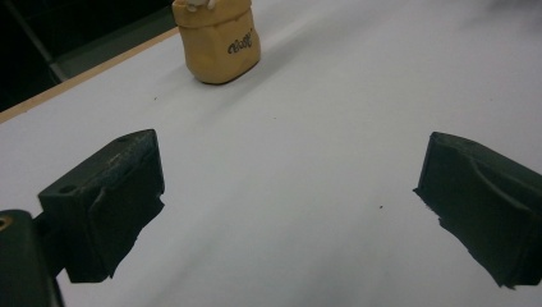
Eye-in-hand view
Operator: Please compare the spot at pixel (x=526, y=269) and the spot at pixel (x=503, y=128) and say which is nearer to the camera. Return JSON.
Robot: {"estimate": "spot at pixel (x=526, y=269)"}
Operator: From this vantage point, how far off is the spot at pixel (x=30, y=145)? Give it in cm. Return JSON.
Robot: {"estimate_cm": 27.3}
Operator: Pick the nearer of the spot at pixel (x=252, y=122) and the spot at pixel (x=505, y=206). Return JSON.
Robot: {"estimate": "spot at pixel (x=505, y=206)"}
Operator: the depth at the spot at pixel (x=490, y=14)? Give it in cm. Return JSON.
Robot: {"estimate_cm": 31.1}
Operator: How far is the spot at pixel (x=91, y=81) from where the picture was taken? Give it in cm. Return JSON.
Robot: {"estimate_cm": 36.9}
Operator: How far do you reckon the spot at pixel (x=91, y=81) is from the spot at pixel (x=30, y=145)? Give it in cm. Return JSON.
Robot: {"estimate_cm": 13.0}
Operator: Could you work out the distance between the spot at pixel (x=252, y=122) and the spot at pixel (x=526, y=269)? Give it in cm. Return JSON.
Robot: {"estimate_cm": 19.9}
